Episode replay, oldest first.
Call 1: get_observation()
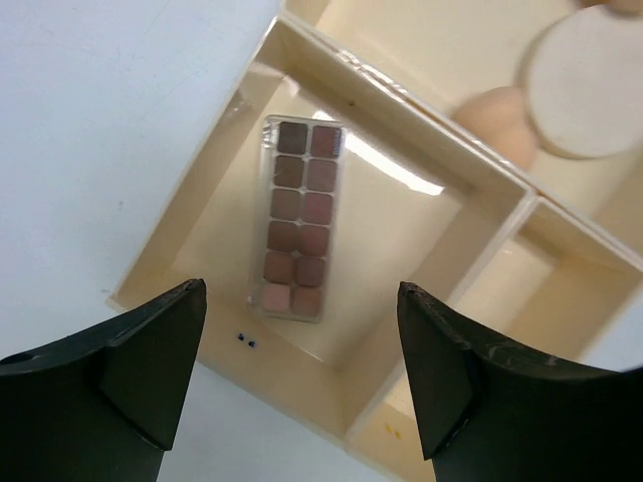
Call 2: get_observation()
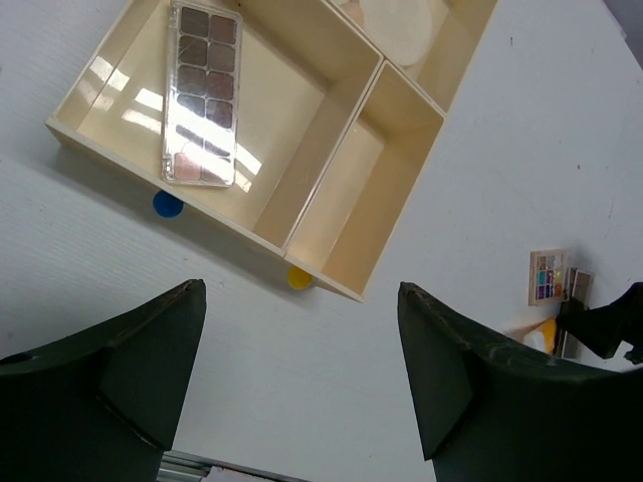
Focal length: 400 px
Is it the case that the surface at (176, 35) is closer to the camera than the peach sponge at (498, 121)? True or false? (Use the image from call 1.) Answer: False.
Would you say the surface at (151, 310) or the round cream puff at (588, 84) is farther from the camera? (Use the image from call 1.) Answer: The round cream puff at (588, 84).
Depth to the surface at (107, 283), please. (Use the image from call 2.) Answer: Around 27.8 centimetres.
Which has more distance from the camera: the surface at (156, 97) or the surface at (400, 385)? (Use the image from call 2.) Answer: The surface at (400, 385).
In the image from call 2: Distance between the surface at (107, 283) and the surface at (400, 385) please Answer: Around 29.7 centimetres.
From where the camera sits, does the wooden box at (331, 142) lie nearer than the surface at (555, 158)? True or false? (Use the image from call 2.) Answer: True.
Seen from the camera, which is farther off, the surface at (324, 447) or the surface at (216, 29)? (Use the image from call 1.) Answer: The surface at (324, 447).
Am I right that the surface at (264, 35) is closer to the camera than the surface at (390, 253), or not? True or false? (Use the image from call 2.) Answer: True.
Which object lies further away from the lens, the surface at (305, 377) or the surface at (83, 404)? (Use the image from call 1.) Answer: The surface at (305, 377).
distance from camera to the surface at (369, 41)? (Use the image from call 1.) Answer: Around 24.2 centimetres.
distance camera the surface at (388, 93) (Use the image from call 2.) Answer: Around 32.2 centimetres.
